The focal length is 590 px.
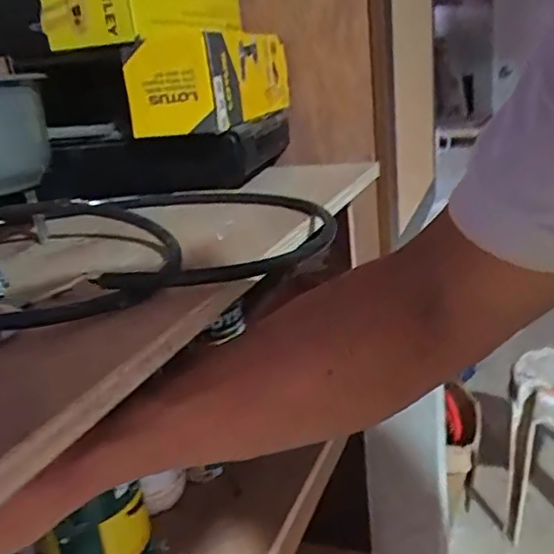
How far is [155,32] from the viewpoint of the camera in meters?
0.658

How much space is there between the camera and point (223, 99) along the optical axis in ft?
2.176

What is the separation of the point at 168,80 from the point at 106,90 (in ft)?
0.424

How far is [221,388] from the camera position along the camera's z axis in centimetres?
34.5

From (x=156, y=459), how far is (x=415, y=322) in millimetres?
173

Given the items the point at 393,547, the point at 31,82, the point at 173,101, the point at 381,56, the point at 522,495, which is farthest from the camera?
the point at 522,495

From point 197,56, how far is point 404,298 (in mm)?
587

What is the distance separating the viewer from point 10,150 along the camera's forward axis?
1.834 feet

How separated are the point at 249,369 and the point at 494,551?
5.099 ft

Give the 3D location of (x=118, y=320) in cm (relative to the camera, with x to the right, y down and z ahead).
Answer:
(-9.9, 2.7, 36.9)

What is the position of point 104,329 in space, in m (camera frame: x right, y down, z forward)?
(-0.107, 0.032, 0.366)

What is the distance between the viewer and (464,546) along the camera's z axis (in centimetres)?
160.1

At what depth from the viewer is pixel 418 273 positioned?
364mm

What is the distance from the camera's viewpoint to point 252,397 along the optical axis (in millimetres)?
345

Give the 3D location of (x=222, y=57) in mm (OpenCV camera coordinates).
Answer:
(-60, -242, 651)

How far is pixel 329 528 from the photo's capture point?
96.8 cm

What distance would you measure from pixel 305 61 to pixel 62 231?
1.575ft

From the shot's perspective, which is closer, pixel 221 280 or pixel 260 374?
pixel 260 374

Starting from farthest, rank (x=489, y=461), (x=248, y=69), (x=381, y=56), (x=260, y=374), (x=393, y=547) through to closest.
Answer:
(x=489, y=461), (x=393, y=547), (x=381, y=56), (x=248, y=69), (x=260, y=374)

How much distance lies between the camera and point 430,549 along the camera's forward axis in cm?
105.3

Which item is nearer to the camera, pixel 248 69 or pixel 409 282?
pixel 409 282

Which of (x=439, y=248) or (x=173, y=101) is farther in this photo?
(x=173, y=101)

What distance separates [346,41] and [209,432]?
29.35 inches
